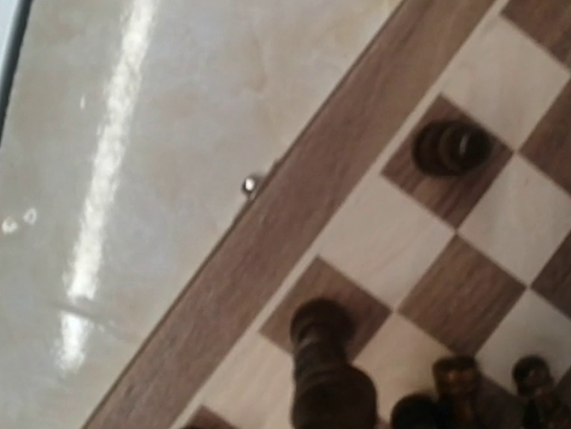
How far is the surface at 399,297 from the dark pawn seen at 451,147? Answer in a sentence.
Answer: The distance of the surface at 399,297 from the dark pawn seen at 451,147 is about 5.9 cm.
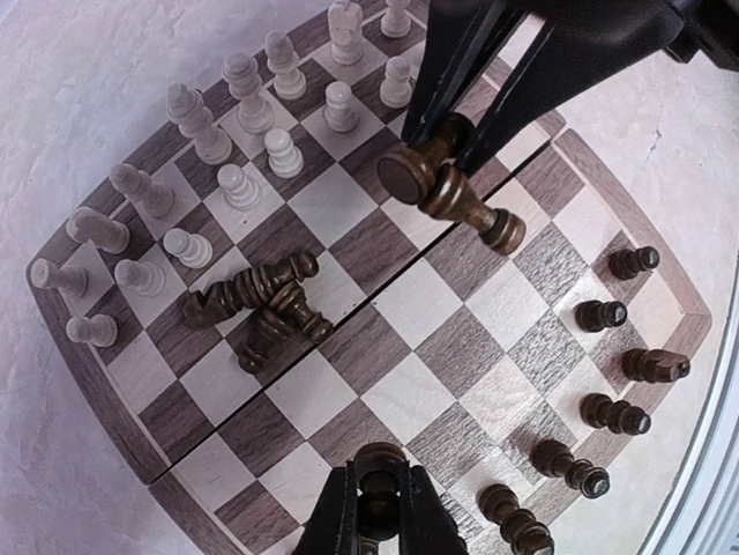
How far is the surface at 52,518 from the board seen at 311,400? Answer in a sentence.
Answer: The distance of the surface at 52,518 from the board seen at 311,400 is about 21.4 cm.
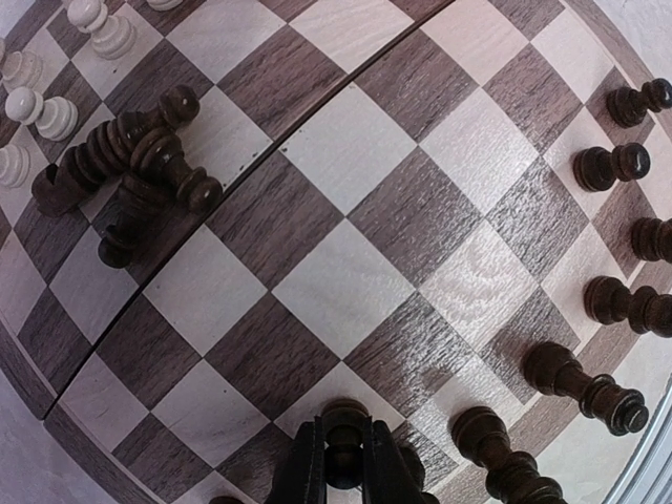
How far is the small dark pawn seen at 344,433 from the surface at 533,60? Answer in a sentence.
Answer: The distance of the small dark pawn seen at 344,433 from the surface at 533,60 is about 13.4 cm.
